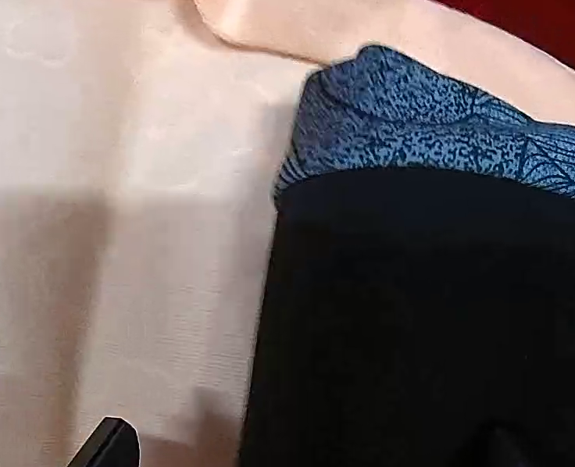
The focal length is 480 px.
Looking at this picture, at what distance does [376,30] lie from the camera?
18.4 cm

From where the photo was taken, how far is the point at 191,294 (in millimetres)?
160

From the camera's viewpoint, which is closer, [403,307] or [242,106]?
[403,307]

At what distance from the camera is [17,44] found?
15.7cm

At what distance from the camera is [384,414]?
0.106 m

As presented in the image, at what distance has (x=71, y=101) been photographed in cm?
16.6

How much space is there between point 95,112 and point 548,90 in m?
0.196

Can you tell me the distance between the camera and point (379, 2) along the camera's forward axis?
0.182 meters

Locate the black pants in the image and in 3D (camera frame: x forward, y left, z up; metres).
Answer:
[508,383], at (0.105, -0.054, -0.036)

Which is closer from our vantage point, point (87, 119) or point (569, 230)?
point (569, 230)

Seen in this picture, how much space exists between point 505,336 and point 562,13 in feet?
0.536

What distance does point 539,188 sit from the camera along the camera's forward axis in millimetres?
119

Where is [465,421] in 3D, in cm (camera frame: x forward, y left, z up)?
(10.4, -4.2, -4.4)

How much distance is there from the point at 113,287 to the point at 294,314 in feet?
0.240

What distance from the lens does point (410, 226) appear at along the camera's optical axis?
4.59 inches

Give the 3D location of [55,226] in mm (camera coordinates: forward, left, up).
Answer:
(157, 82, 4)

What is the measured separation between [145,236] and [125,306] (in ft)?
0.083
